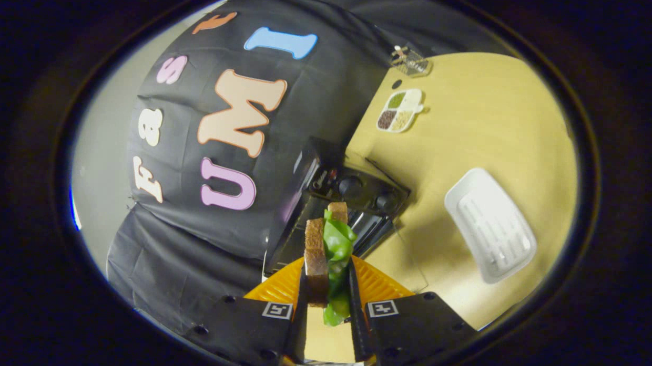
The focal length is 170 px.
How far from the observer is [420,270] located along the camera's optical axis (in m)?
0.235

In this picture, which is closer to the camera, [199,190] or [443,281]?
[443,281]

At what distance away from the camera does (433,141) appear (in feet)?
1.029

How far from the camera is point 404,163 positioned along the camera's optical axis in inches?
15.31

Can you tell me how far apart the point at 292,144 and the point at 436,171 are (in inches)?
21.34

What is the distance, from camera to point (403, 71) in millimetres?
392

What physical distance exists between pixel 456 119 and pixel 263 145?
654 mm

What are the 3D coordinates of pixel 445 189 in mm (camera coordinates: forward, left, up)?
(257, -214, -12)

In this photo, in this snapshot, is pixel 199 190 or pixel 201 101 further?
pixel 199 190

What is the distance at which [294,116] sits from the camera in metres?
0.615

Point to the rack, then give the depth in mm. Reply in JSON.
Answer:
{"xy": [370, 224], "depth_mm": 317}

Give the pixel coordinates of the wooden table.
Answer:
(477, 130)

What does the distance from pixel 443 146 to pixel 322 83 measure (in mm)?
517

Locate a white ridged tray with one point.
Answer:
[489,224]

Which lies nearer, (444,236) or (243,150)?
(444,236)

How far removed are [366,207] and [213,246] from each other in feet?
3.561

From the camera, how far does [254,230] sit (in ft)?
2.845

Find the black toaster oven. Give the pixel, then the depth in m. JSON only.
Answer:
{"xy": [351, 190], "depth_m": 0.235}

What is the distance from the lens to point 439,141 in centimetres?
29.8

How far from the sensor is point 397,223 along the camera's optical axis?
340 millimetres

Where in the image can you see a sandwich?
[325, 250]

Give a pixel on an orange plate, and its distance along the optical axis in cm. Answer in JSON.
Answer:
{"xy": [380, 288], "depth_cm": 7.9}

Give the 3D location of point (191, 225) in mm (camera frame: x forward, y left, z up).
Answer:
(794, 840, -286)
